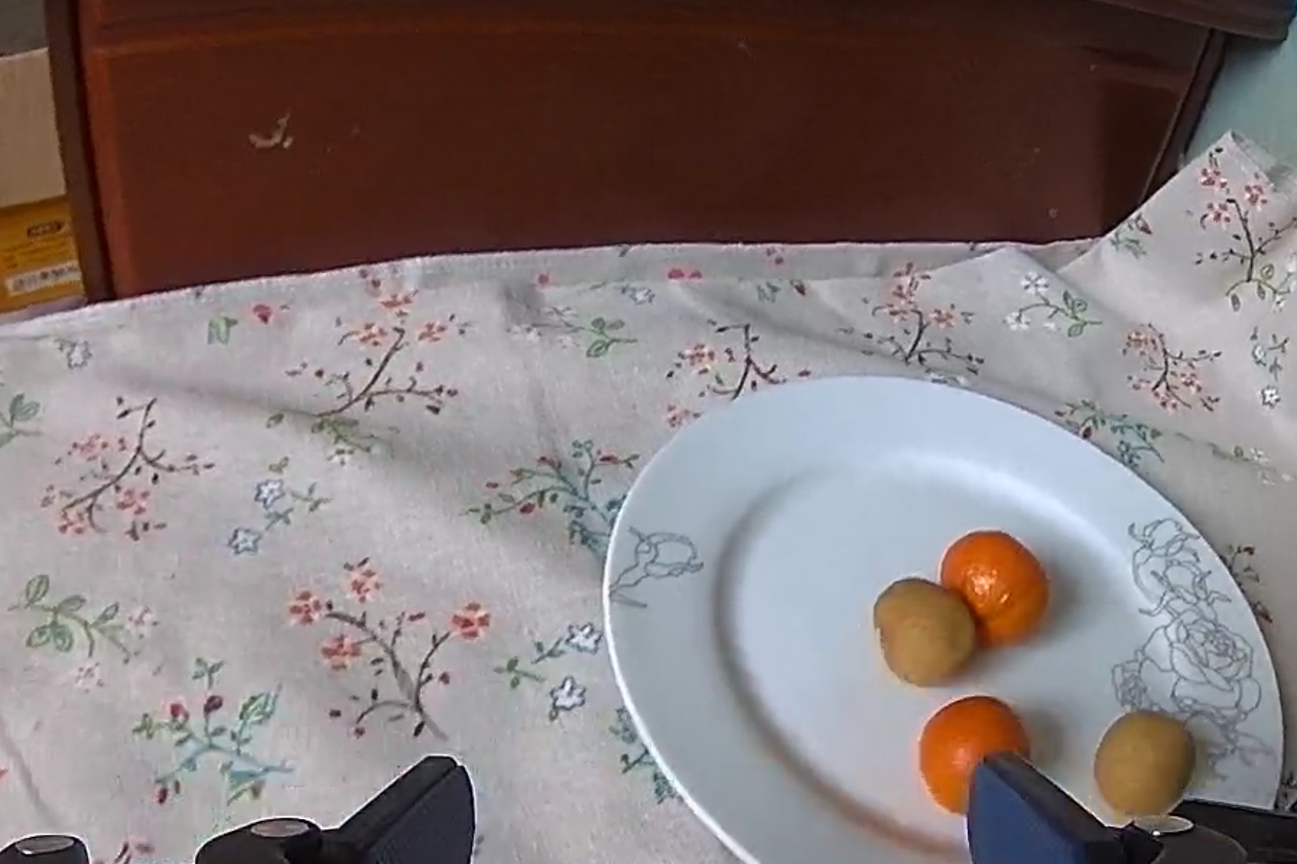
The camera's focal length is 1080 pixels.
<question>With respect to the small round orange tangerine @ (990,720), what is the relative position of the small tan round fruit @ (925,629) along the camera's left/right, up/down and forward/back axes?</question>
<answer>13 millimeters to the left, 21 millimeters up, 19 millimeters forward</answer>
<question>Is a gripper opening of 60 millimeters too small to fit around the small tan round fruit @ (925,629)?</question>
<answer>no</answer>
